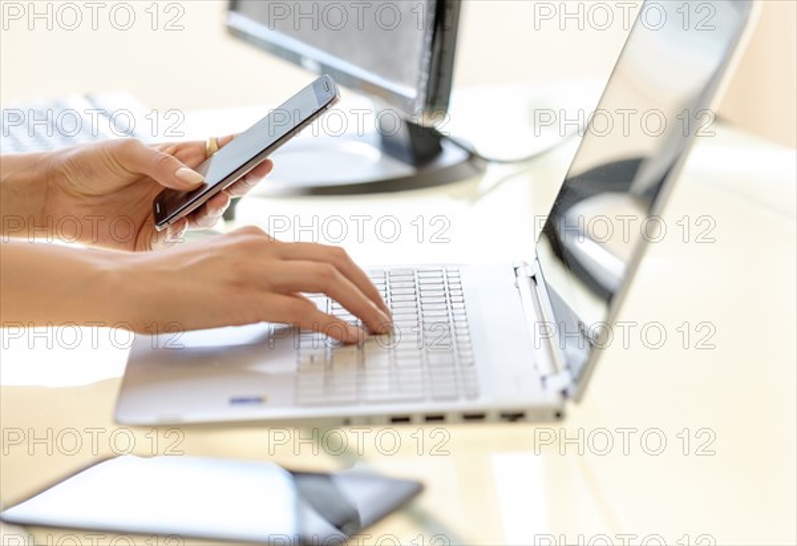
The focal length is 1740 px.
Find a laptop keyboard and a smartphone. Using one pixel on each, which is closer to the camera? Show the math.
Laptop keyboard: pixel (399, 352), depth ≈ 104.2 cm
Smartphone: pixel (247, 150), depth ≈ 116.9 cm
Compare the depths: 104.2 < 116.9
Closer: laptop keyboard
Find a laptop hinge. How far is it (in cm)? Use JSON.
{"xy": [549, 342], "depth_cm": 106.0}
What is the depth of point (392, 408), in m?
0.981
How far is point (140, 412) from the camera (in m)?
0.991
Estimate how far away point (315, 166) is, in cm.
140.4
